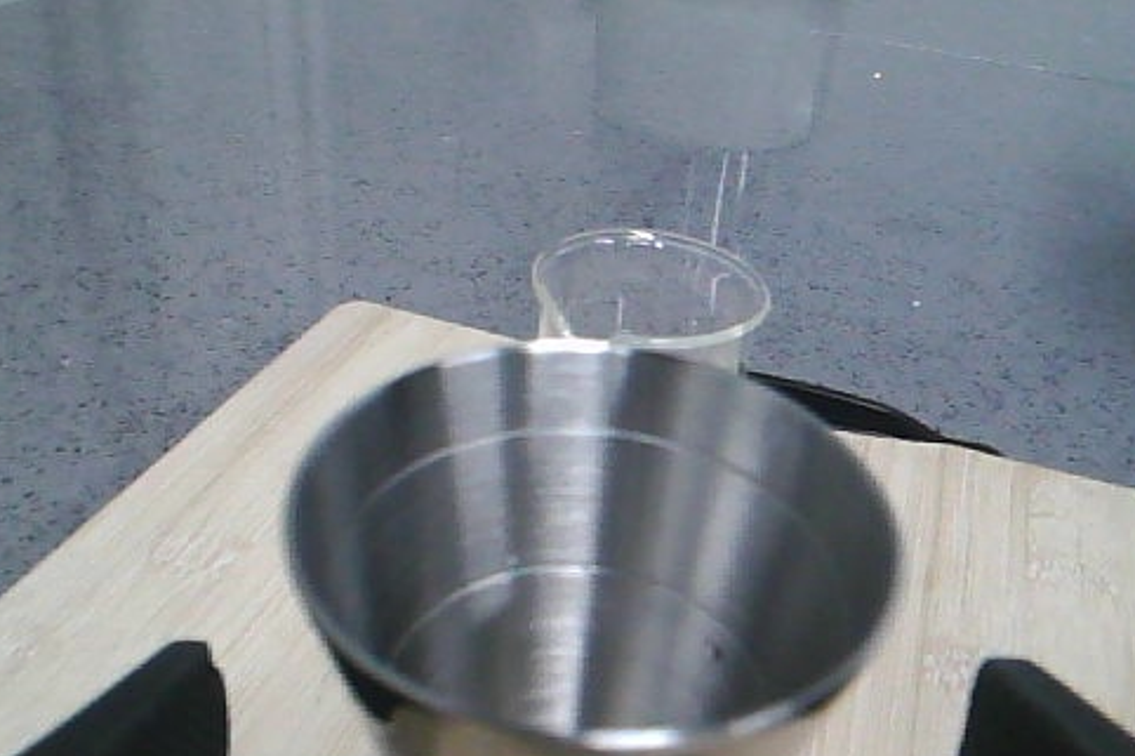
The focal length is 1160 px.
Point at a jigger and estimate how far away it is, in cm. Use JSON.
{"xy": [594, 571], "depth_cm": 11.7}
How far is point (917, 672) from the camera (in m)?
0.24
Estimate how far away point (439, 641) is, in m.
0.11
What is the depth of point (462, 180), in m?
0.48
